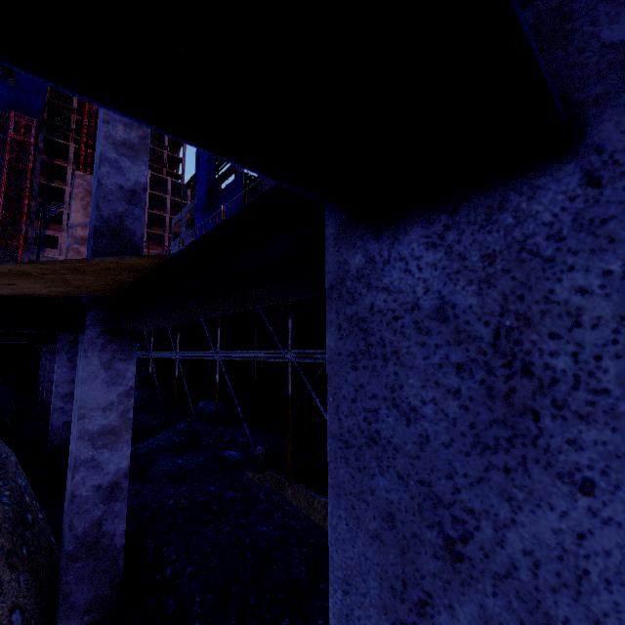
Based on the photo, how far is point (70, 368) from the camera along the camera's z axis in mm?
7789

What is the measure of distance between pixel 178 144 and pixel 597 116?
8692 cm

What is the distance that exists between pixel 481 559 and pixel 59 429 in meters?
9.83

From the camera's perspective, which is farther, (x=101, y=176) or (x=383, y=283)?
(x=101, y=176)

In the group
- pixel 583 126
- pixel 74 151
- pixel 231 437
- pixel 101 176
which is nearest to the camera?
pixel 583 126

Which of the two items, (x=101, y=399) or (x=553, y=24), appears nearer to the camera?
(x=553, y=24)

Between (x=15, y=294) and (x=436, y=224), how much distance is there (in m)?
4.52

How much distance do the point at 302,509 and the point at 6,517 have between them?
4219 millimetres

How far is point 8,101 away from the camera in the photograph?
5041 centimetres

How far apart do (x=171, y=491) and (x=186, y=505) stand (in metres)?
0.78

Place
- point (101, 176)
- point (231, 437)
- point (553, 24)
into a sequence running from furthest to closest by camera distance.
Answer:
point (231, 437)
point (101, 176)
point (553, 24)

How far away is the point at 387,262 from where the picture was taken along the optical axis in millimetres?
601

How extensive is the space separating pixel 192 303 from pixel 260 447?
702 cm

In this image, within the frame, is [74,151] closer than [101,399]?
No

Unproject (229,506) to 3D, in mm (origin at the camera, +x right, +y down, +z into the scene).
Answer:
(-1535, 3564, 5746)

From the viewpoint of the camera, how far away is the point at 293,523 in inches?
202

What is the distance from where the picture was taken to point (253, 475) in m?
7.02

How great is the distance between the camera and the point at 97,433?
397 centimetres

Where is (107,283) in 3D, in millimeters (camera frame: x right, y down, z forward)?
(-1914, -270, 2924)

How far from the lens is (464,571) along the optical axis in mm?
457

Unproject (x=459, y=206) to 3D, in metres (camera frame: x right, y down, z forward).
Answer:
(0.24, -0.17, 0.50)

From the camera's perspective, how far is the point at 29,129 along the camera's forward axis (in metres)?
47.9

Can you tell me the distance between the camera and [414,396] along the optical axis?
0.54 metres
